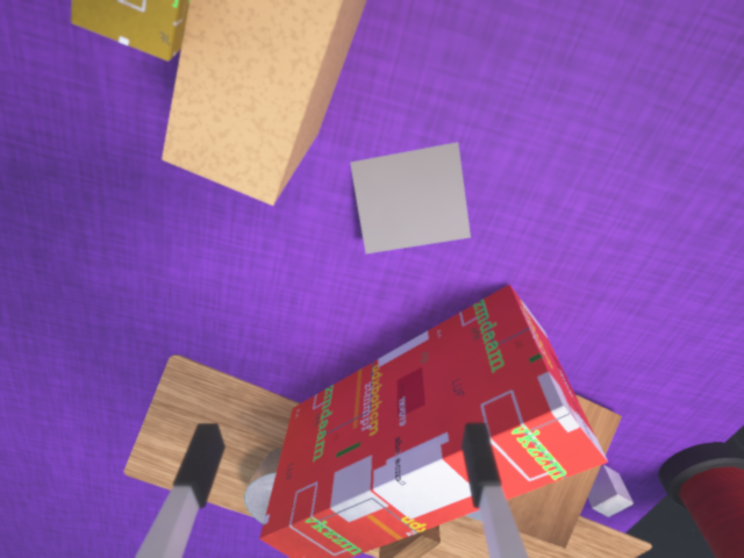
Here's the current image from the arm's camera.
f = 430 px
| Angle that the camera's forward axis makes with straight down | 32 deg |
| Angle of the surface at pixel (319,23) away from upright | 90 deg |
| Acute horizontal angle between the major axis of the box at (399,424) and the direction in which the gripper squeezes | 38 deg |
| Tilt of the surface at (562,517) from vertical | 58 deg |
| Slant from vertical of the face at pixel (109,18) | 76 deg |
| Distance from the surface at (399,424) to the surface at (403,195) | 16.7 centimetres |
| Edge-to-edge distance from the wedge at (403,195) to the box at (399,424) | 6.7 centimetres |
